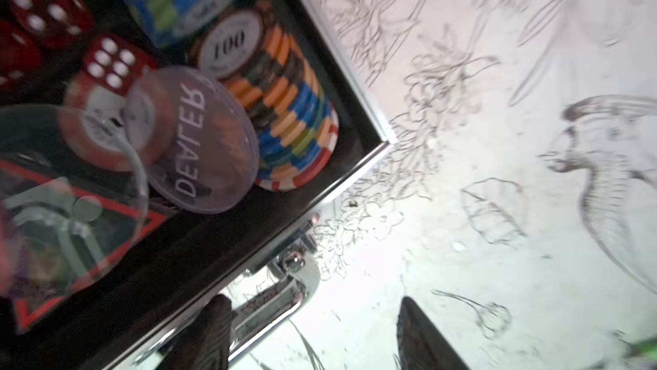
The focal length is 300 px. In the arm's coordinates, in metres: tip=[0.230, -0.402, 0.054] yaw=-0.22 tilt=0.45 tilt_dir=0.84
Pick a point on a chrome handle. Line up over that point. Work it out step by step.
Chrome handle: pixel (280, 298)
Spot straight below the gripper: (293, 251)
Error right in the picture ~ -0.006 m
Error up in the picture ~ -0.022 m
Picture right, in the arm's axes = (cos(yaw), sin(yaw)) = (cos(-0.22), sin(-0.22)) = (0.976, -0.218)
Picture up, in the arm's axes = (-sin(yaw), cos(yaw)) = (0.218, 0.976)
Move = error right * picture right + error up * picture up = -0.006 * (0.976, -0.218) + (-0.022) * (0.218, 0.976) = (-0.011, -0.020) m
New position = tip + move = (0.230, -0.402) + (-0.011, -0.020) = (0.219, -0.422) m
Distance to move = sqrt((-0.011)**2 + (-0.020)**2) = 0.023 m
Lined up before moving (within 0.02 m)? 0.023 >= 0.02, so no
